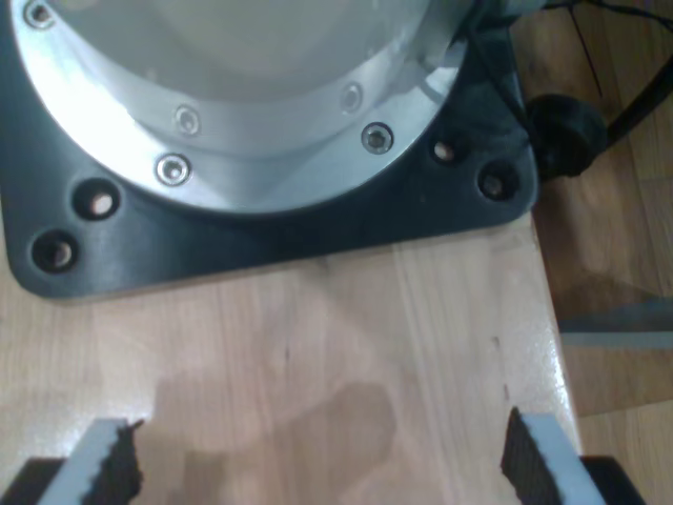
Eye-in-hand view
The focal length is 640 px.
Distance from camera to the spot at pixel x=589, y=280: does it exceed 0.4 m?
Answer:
Yes.
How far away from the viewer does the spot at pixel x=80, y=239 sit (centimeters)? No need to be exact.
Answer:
That's 17 cm.
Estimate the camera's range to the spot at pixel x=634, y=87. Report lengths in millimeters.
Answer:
Maybe 1032 mm.
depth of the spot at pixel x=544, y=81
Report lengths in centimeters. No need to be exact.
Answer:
The spot at pixel x=544, y=81 sits about 102 cm away.
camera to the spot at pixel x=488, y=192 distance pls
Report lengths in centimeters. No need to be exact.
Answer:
The depth is 19 cm.
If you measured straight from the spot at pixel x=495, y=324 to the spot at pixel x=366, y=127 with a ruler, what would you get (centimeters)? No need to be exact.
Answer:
Approximately 8 cm.
